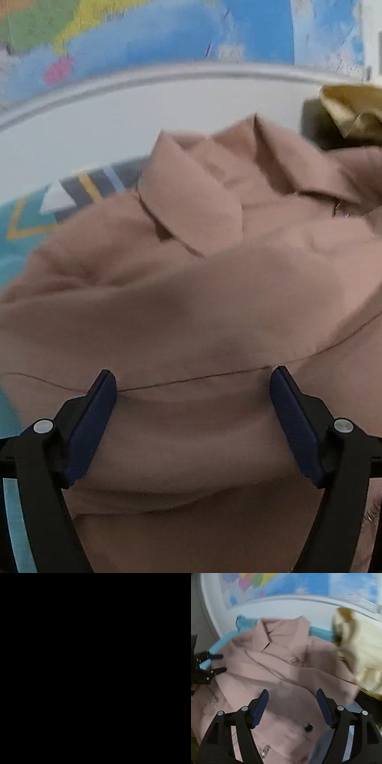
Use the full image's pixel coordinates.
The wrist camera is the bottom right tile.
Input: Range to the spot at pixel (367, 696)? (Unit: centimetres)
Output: 12.1 centimetres
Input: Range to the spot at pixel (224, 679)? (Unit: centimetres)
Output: 18.8 centimetres
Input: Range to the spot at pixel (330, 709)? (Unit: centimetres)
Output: 7.1 centimetres
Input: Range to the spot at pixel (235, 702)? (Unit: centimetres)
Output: 15.2 centimetres
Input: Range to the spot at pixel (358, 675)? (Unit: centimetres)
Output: 13.6 centimetres
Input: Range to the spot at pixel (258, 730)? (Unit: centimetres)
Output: 12.4 centimetres
